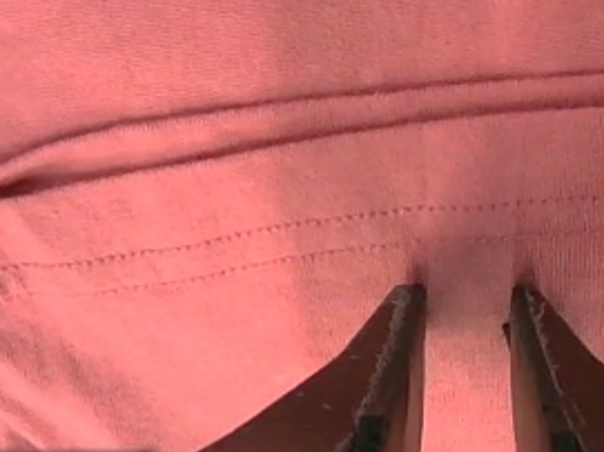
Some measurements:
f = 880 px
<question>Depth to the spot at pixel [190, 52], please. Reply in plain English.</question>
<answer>It's about 14.8 cm away.</answer>
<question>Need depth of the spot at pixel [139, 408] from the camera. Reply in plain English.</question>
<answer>It's 18.6 cm away.</answer>
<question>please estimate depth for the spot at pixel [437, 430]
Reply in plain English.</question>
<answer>Its depth is about 16.7 cm.</answer>
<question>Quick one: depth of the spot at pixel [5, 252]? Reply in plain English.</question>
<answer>Approximately 17.4 cm.</answer>
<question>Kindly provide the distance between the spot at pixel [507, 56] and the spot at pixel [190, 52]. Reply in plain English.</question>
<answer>Just about 5.2 cm.</answer>
